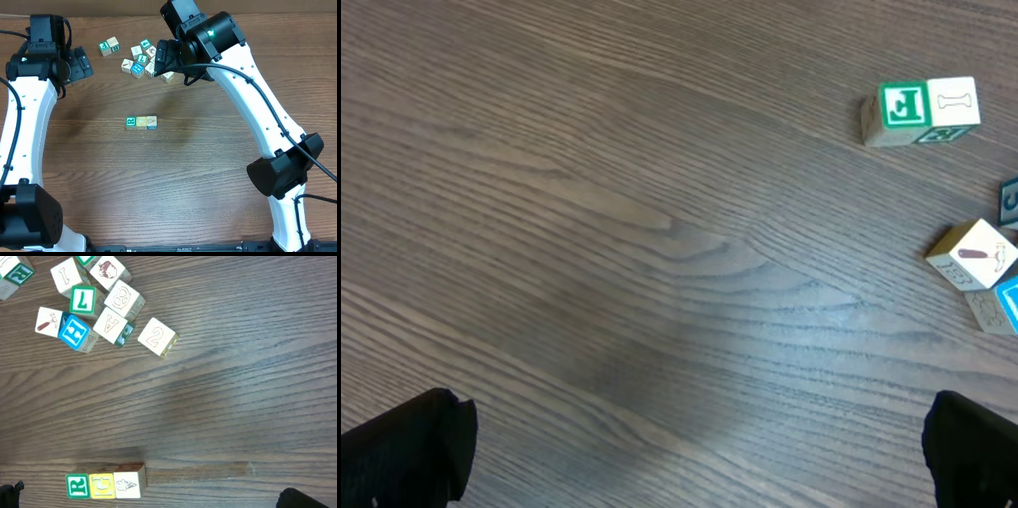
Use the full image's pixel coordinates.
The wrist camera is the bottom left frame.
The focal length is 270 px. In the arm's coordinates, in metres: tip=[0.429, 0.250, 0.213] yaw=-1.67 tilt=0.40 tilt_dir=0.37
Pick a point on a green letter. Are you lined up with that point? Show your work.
Green letter: pixel (76, 485)
Going straight down, the gripper lands at: (191, 419)
Gap right in the picture ~ -0.132 m
Gap up in the picture ~ -0.078 m
Picture right, in the arm's axes = (cos(yaw), sin(yaw)) = (cos(-1.67), sin(-1.67)) = (-0.099, -0.995)
Picture up, in the arm's axes = (-sin(yaw), cos(yaw)) = (0.995, -0.099)
Move = gap right * picture right + gap up * picture up = -0.132 * (-0.099, -0.995) + (-0.078) * (0.995, -0.099) = (-0.065, 0.139) m
Goal = tip + move = (0.429, 0.250) + (-0.065, 0.139) = (0.364, 0.389) m
Length of the move = sqrt((-0.065)**2 + 0.139**2) = 0.153 m
Lined up (within 0.02 m)? 0.153 >= 0.02, so no
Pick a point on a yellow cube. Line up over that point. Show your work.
Yellow cube: pixel (102, 485)
Going straight down, the gripper lands at: (191, 419)
Gap right in the picture ~ -0.100 m
Gap up in the picture ~ -0.076 m
Picture right, in the arm's axes = (cos(yaw), sin(yaw)) = (cos(-1.67), sin(-1.67)) = (-0.099, -0.995)
Picture up, in the arm's axes = (-sin(yaw), cos(yaw)) = (0.995, -0.099)
Move = gap right * picture right + gap up * picture up = -0.100 * (-0.099, -0.995) + (-0.076) * (0.995, -0.099) = (-0.066, 0.107) m
Goal = tip + move = (0.429, 0.250) + (-0.066, 0.107) = (0.363, 0.357) m
Length of the move = sqrt((-0.066)**2 + 0.107**2) = 0.126 m
Lined up before moving (within 0.02 m)? 0.126 >= 0.02, so no
